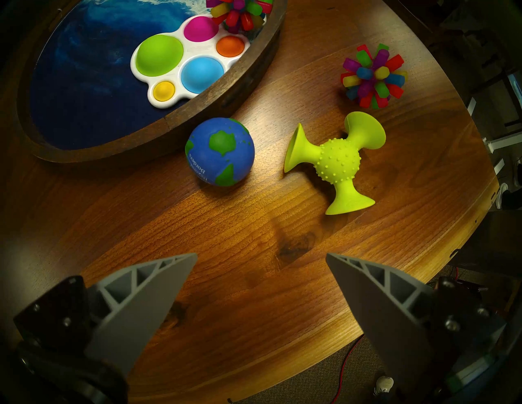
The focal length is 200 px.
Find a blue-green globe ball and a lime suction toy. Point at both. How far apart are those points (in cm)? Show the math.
Blue-green globe ball: pixel (220, 152), depth ≈ 16.2 cm
Lime suction toy: pixel (336, 160), depth ≈ 18.9 cm
Offset across the image ≈ 10.7 cm
Depth offset = 18.9 - 16.2 = 2.7 cm
Straight-line distance = sqrt(offset across the image^2 + depth offset^2) = sqrt(10.7^2 + 2.7^2) = 11.0 cm
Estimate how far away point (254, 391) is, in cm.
21.4
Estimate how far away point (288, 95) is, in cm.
23.1
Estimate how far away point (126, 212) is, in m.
0.214
